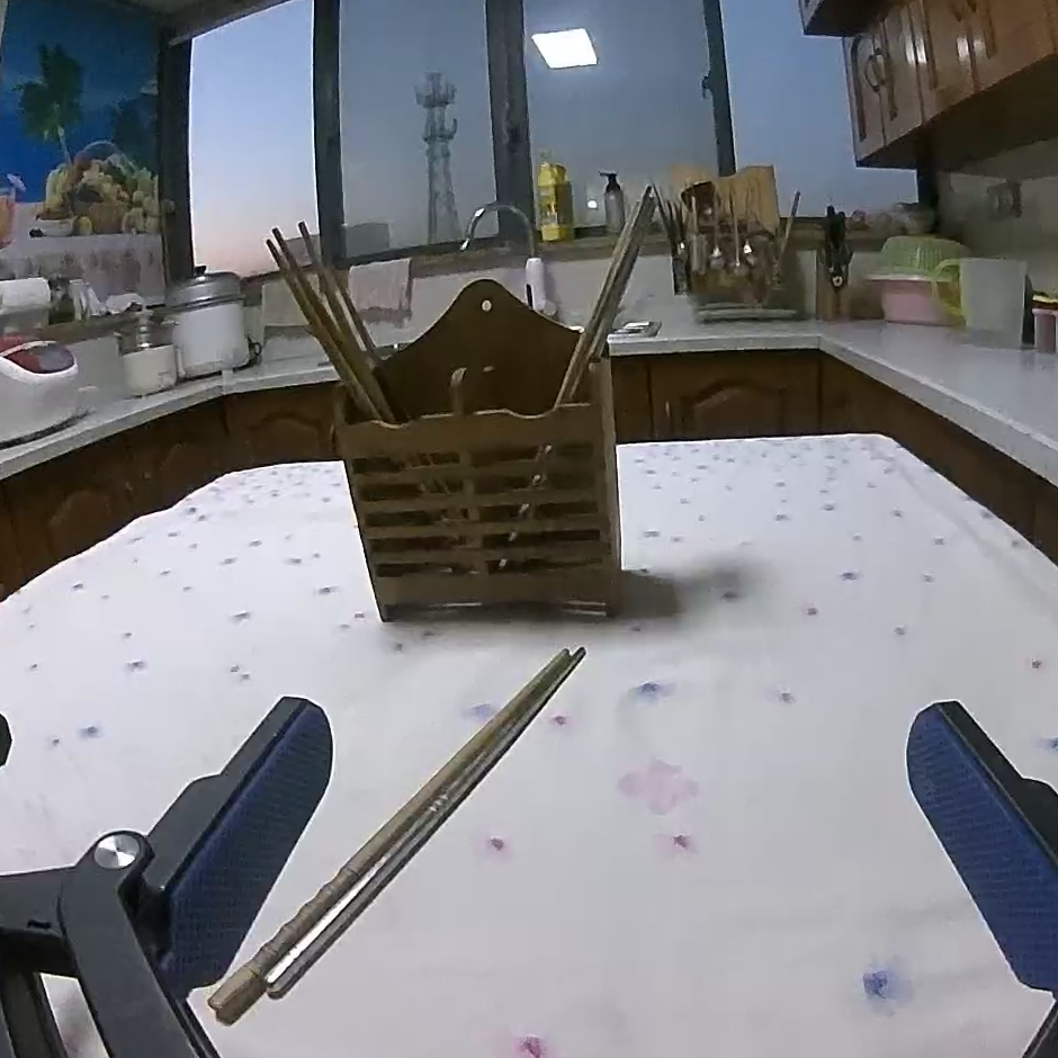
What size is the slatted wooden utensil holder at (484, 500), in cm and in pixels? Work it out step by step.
Physical span ~ 18.9 cm
Edge pixels: (471, 284), (483, 605)
Apparent span = sqrt((483 - 471)**2 + (605 - 284)**2) = 321 px
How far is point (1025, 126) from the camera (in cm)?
109.6
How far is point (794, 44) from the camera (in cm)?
176.8
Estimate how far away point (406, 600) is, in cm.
38.6
